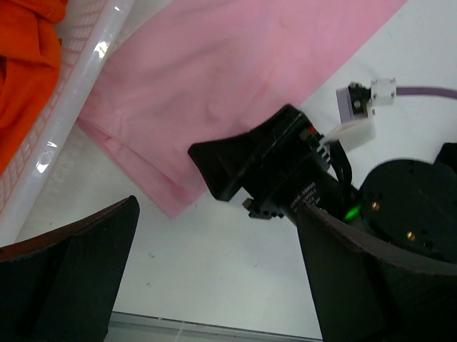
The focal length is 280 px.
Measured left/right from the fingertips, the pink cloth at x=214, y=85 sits 1.2 cm left.
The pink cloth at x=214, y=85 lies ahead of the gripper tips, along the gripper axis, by 20.5 cm.
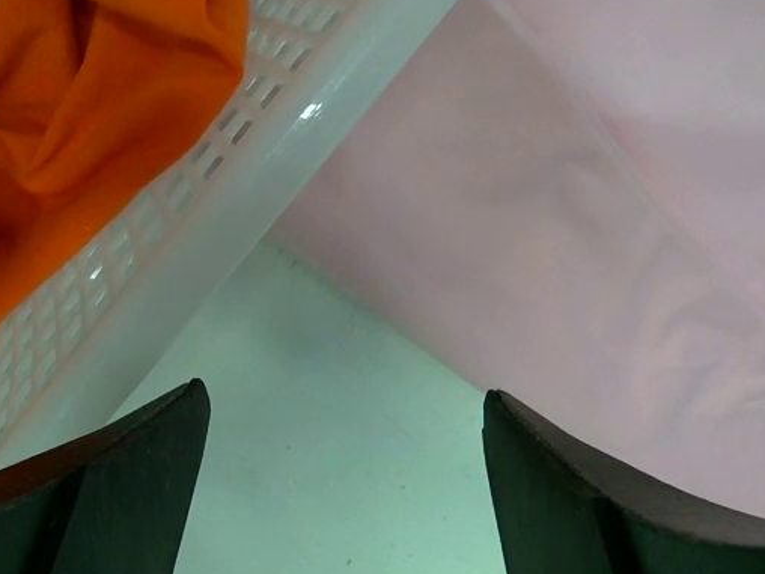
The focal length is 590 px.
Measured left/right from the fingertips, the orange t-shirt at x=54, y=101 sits 7.9 cm left.
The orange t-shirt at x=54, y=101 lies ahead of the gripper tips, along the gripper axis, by 6.5 cm.
